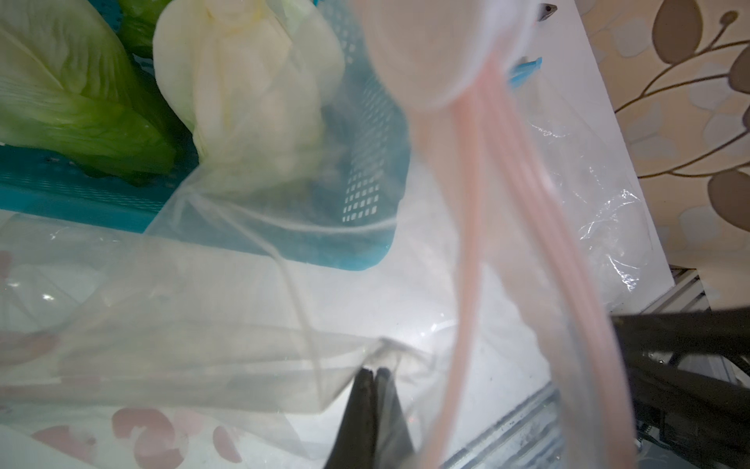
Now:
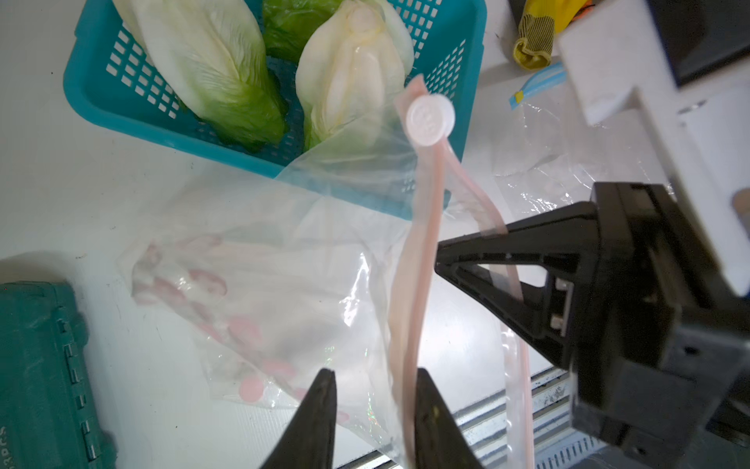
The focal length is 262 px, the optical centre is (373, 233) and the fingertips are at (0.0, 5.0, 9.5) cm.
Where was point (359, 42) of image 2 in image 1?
[225, 32]
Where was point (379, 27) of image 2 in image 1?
[258, 10]
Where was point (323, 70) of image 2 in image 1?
[188, 75]
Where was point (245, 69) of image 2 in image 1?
[75, 75]
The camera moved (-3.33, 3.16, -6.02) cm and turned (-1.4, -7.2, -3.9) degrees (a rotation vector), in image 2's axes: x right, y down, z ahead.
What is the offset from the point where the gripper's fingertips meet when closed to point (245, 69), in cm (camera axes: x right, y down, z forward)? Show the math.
Same point in image 1: (75, 75)
Lens distortion: small
Corrected for the turn = (75, 75) rotated by (1.4, 7.2, 3.9) degrees = (148, 69)
Parallax in x = 148 - 245 = -97 px
Pixels from centre = 148 - 373 = -225 px
Depth = (focal length * move right - pixels from centre * move ahead) / parallax = (262 * (-3.33) - (-225) * (-6.02)) / (-97) = (-872.46 - 1354.5) / (-97) = -2226.96 / (-97) = 23.0 cm
Right of the camera: about -11.3 cm
Down from the camera: about -13.6 cm
Offset = (right, down, depth) - fingertips = (-11.3, -13.6, 23.0) - (0.0, 5.0, 9.5) = (-11.3, -18.6, 13.5) cm
Is that point where the fingertips would close? no
